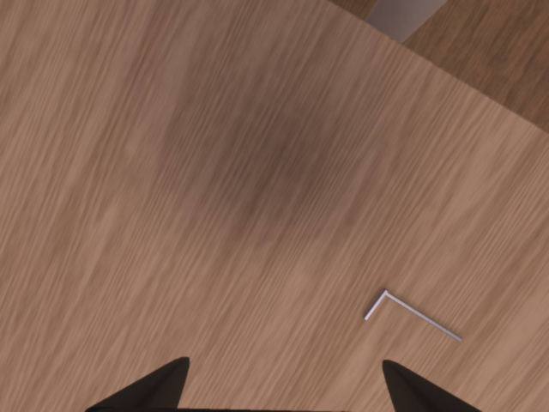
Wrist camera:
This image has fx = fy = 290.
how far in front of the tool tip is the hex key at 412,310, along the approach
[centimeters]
8.8

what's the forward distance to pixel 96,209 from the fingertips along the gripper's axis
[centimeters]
8.4

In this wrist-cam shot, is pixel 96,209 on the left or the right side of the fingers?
left

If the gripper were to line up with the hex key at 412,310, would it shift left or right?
right

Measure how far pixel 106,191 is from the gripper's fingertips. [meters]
0.174

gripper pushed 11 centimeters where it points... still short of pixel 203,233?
No

